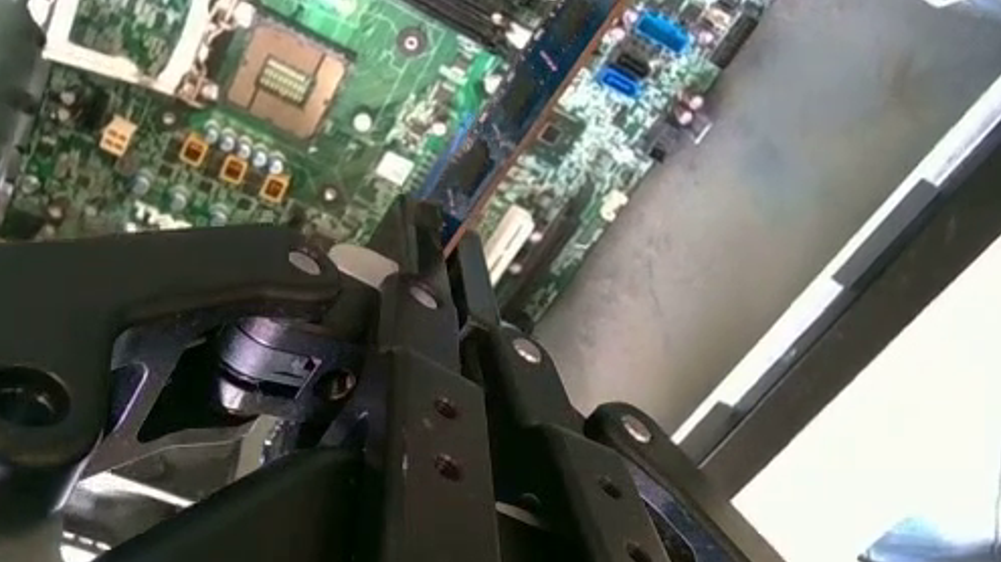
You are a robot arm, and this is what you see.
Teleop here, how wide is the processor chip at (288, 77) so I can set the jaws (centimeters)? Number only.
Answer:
3.9
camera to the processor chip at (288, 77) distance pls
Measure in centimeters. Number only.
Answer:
32.8
